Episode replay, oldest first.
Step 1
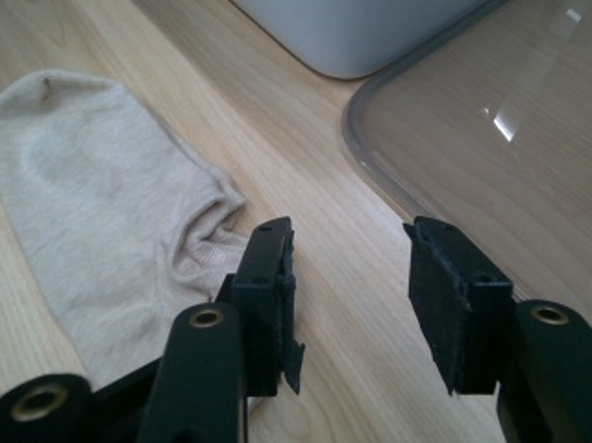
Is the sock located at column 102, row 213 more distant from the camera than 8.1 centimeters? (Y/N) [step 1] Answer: Y.
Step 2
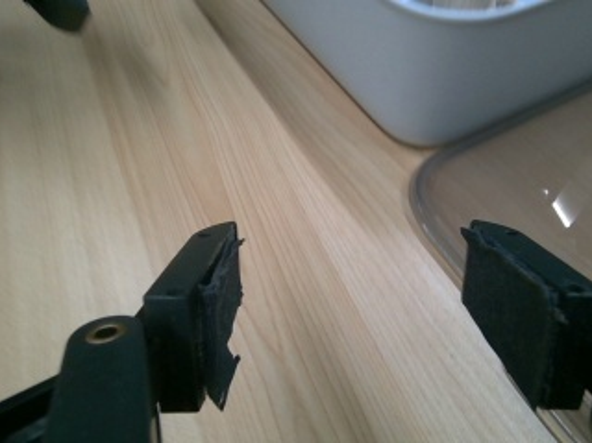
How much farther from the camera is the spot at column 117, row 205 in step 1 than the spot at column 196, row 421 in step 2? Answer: 2.6 centimeters.
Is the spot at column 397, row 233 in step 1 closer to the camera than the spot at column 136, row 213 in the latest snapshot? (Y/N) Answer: Y.
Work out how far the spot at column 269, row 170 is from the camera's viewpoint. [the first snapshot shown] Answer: Around 19.3 centimeters.
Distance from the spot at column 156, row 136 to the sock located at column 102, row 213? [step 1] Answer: Around 4.2 centimeters.
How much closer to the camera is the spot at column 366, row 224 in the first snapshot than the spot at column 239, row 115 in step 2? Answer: 6.9 centimeters.
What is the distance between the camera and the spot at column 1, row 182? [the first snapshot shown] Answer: Around 19.0 centimeters.
